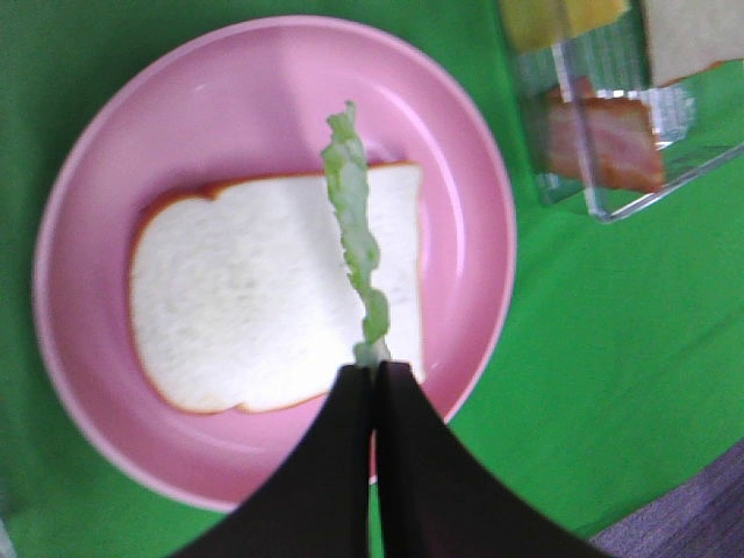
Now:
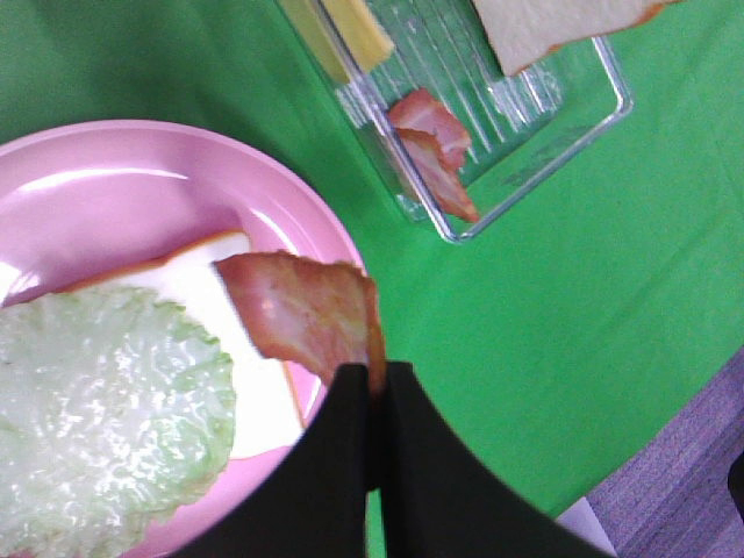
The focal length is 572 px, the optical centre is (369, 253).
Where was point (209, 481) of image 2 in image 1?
hidden
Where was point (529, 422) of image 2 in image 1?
[599, 426]
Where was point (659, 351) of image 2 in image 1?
[720, 387]
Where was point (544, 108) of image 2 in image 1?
[678, 125]
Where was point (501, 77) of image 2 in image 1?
[648, 87]
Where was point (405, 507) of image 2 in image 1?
on the gripper
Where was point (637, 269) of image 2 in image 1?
[718, 302]
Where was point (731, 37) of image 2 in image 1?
out of view
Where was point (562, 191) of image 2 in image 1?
[673, 209]
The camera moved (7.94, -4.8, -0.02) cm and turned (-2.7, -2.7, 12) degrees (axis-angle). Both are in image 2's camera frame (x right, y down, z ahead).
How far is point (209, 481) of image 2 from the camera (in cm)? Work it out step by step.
In image 1: hidden, so can't triangulate
Depth ≈ 26.0 cm
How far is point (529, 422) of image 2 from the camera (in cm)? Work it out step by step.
In image 1: (599, 426)
Lens distortion: small
With the camera's turn undone = (599, 426) rotated by (2.7, 2.7, -12) degrees = (657, 346)
Disparity in x = 657 - 529 = 128 px
Pixels from centre = 657 - 369 = 288 px
Depth = (focal length × move right - pixels from centre × move ahead) / disparity = (572 × 7.94 - 288 × (-0.02)) / 128 = (4541.68 - (-5.76)) / 128 = 4547.44 / 128 = 35.5 cm
